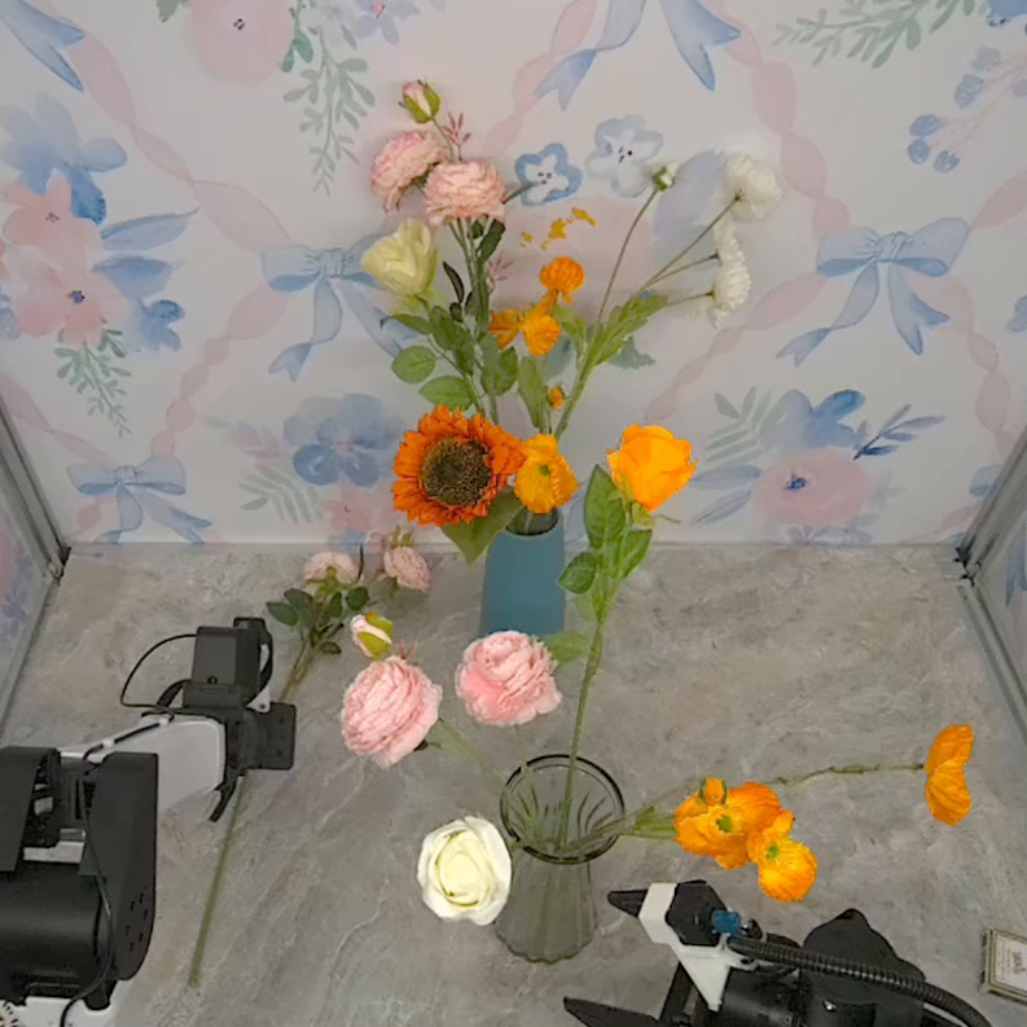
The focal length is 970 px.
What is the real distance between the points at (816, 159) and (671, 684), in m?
0.55
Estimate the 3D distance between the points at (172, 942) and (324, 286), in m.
0.67
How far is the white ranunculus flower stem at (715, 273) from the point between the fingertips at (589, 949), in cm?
58.7
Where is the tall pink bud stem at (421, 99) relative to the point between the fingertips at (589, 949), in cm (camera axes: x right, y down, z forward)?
-13.2, -69.5, 7.8
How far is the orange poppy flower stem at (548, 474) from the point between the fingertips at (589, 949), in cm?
36.4
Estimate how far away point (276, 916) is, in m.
0.93
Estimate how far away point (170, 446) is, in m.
1.15
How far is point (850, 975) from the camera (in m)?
0.59
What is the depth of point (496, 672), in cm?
69.1
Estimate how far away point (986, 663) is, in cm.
114.3
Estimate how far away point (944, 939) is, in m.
0.92
